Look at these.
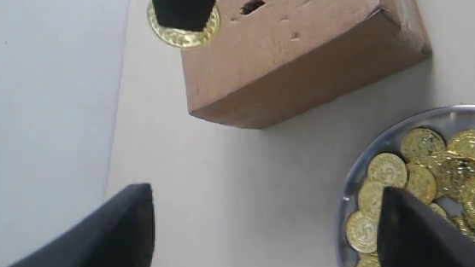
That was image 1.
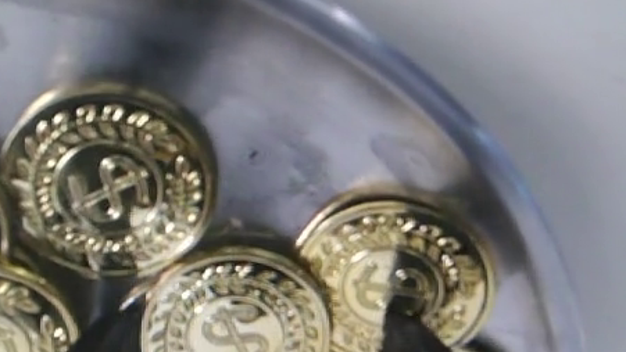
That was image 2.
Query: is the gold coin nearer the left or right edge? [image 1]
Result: right
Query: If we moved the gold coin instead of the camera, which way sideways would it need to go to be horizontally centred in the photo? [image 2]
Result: right
